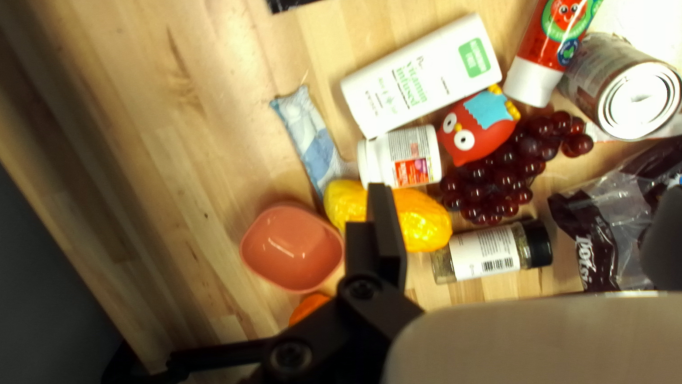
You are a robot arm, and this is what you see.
real distance the spot at pixel column 307, row 182 to the white flat bottle at column 421, row 76 (centimeters) ... 15.1
the spot at pixel column 60, row 282 depth estimate (centimeters) ... 53.2
lens-to-white flat bottle at column 421, row 76 distance (centimeters) ... 35.8
the spot at pixel column 36, row 69 distance from the spot at pixel column 60, row 282 (centimeters) ... 25.4
